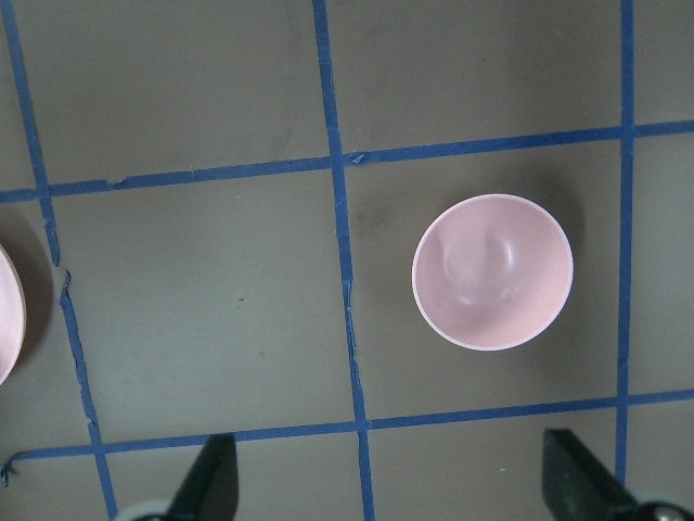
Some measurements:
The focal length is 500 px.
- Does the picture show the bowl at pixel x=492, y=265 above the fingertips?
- Yep.
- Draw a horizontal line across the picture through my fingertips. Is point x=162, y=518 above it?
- Nope.
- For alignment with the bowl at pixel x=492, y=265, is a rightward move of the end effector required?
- Yep
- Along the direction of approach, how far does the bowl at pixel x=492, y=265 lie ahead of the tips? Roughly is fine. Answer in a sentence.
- Projected onto the approach axis, the distance from the fingertips to the bowl at pixel x=492, y=265 comes to 26 cm.
